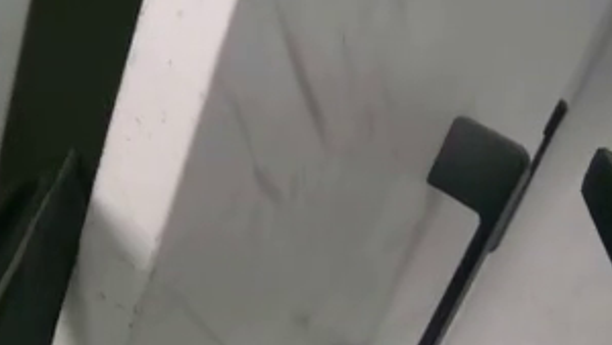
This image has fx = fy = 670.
- Estimate the distance that separates the spot at (570, 266) and the spot at (608, 337). Measure in cm.
- ~2.7 cm
- Tell me how far into the scene the spot at (568, 115) sits, measured from the camera. Measure in cm.
- ~23.0 cm
- How far into the scene is the spot at (608, 337), counting from the camera? Measure in cm.
- ~23.0 cm
